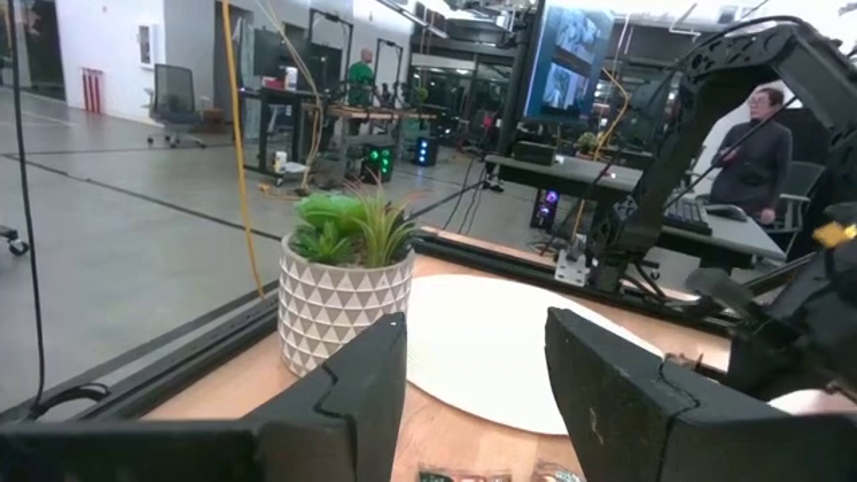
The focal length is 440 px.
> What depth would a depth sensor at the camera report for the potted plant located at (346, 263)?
about 408 mm
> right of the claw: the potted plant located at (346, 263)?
no
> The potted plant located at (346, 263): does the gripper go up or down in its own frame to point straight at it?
down
